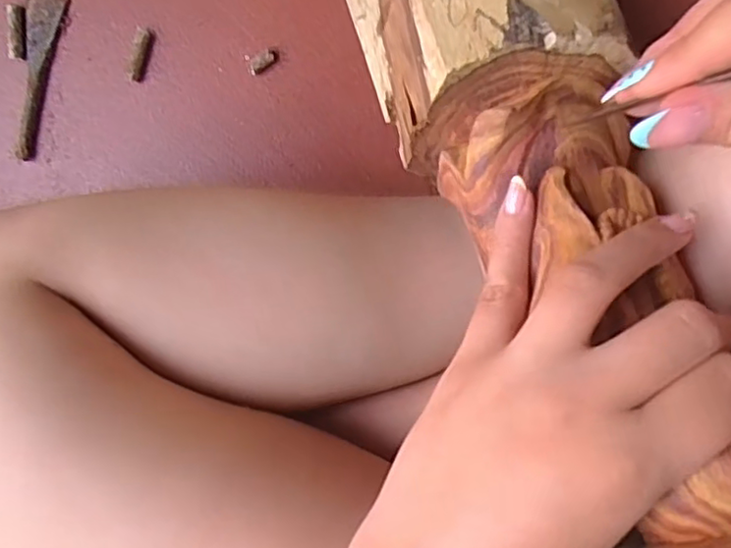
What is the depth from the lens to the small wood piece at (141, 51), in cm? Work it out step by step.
Opposite edges: (147, 27), (133, 82)
Actual size across the view ≈ 3.4 cm
Apparent size = √((147 - 133)² + (82 - 27)²) = 57 px
Focal length ≈ 640 px
Distance from the camera = focal length × actual size / apparent size = 640 × 3.4 / 57 = 38.2 cm
